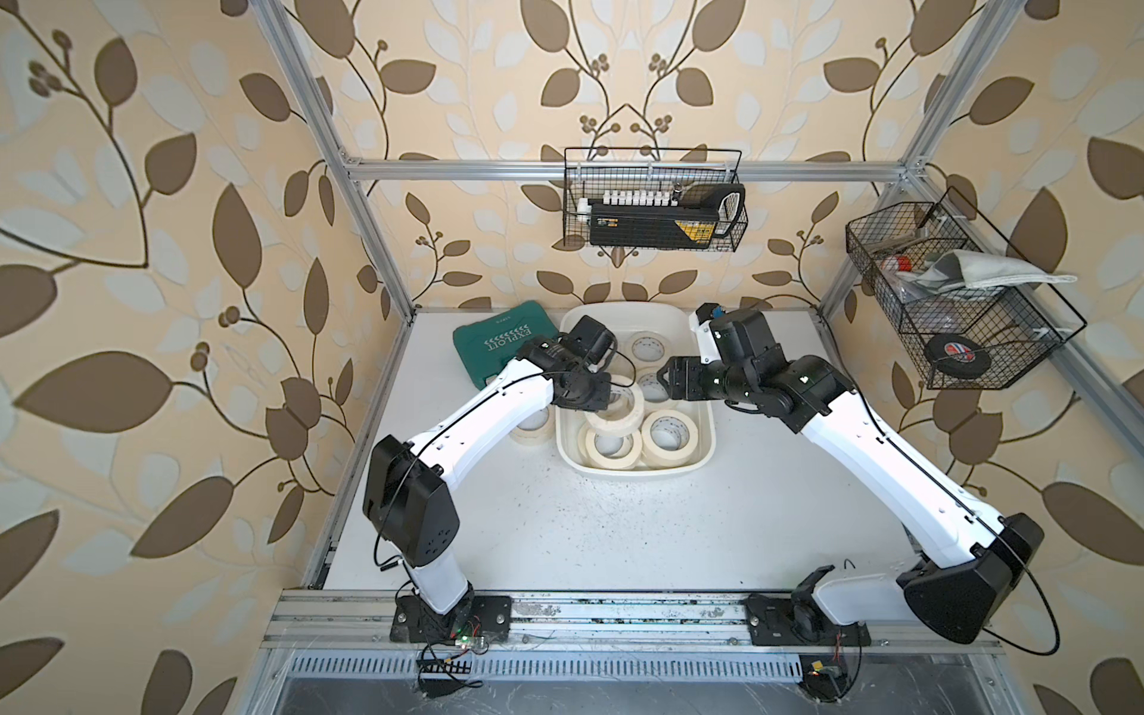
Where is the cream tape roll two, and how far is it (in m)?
(669, 459), 0.880 m
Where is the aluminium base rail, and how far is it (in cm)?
(555, 634), 74.3 cm
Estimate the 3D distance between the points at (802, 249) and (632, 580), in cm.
88.0
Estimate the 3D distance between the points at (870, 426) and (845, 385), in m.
0.05
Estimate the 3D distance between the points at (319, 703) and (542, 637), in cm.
35.6
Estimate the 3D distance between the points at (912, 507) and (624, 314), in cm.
88.8
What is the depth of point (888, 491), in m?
0.45
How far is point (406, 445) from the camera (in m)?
0.47
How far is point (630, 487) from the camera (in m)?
0.91
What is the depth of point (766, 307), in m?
1.26
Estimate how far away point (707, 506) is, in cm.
88.6
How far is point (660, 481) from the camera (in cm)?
91.5
